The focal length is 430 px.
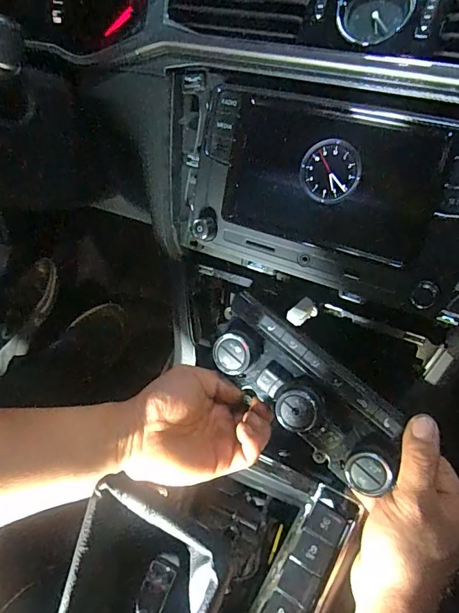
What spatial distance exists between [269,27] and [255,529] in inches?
17.15

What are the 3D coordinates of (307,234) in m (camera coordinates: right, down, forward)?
(0.059, -0.054, 0.324)

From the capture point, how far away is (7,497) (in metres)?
0.292

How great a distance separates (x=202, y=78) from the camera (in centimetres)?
35.5

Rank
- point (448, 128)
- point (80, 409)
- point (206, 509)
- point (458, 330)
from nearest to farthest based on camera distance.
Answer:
point (448, 128) → point (458, 330) → point (80, 409) → point (206, 509)

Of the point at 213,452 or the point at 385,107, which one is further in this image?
the point at 213,452

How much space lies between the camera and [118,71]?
14.98 inches

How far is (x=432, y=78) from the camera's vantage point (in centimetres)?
27.2

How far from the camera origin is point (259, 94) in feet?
1.057

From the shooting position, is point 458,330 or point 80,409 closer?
point 458,330

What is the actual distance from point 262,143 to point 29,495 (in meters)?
0.304

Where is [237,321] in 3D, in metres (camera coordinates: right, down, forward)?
(0.007, 0.013, 0.383)

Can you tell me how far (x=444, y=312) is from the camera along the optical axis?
1.027 ft

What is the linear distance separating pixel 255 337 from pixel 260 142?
0.523ft

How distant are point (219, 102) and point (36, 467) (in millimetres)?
299

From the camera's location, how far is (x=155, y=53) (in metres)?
0.353

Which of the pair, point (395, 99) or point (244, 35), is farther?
point (244, 35)

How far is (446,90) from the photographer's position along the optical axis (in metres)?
0.270

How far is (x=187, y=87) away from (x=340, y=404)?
29.0 centimetres

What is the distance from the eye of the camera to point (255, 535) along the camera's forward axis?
41.9 cm

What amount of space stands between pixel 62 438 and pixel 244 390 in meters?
0.154

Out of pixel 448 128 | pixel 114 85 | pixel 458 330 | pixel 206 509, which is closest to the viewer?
pixel 448 128

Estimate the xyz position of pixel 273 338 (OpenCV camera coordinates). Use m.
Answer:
(0.037, 0.027, 0.365)
